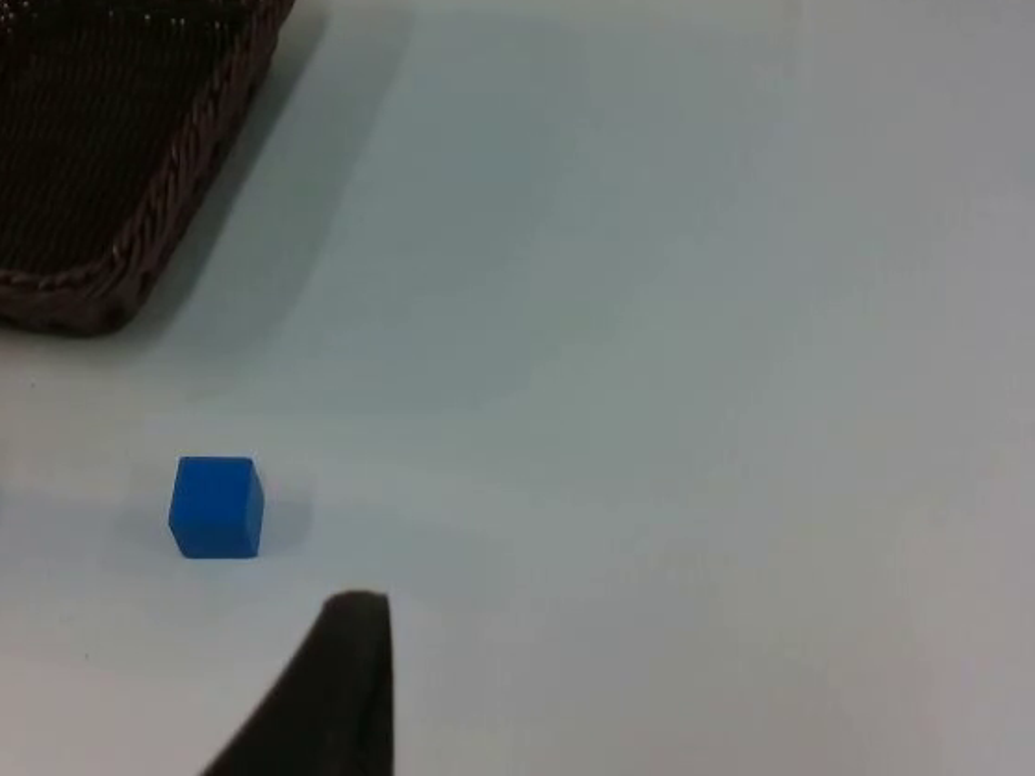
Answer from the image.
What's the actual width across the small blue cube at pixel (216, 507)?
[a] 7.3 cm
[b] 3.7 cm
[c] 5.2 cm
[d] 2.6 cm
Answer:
b
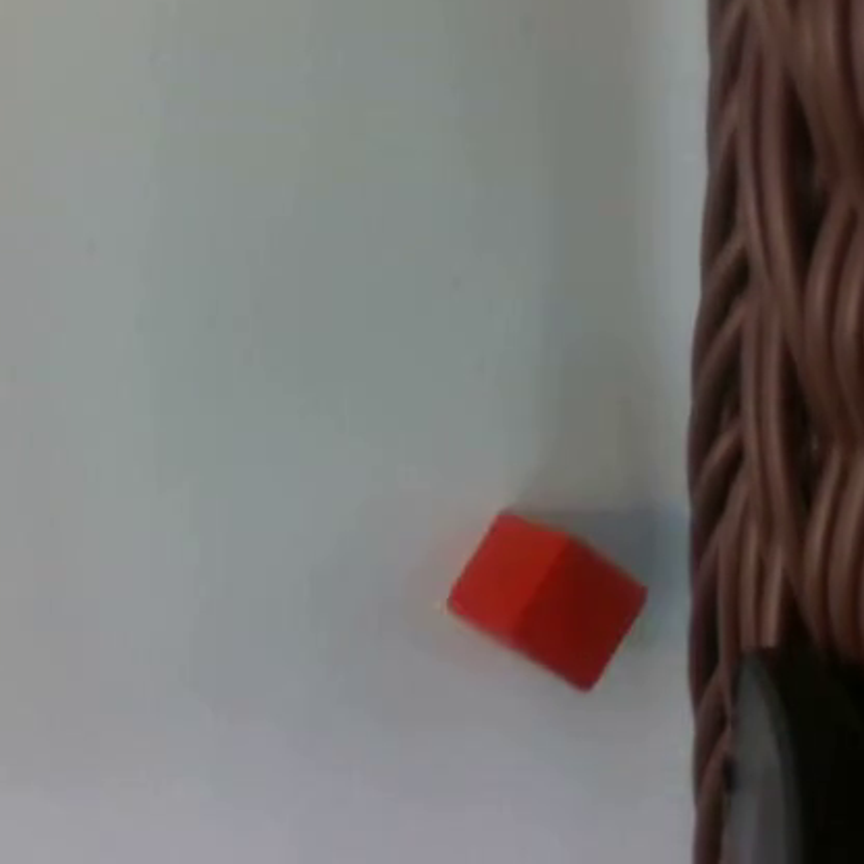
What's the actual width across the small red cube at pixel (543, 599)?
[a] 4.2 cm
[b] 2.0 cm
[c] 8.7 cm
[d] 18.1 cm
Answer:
a
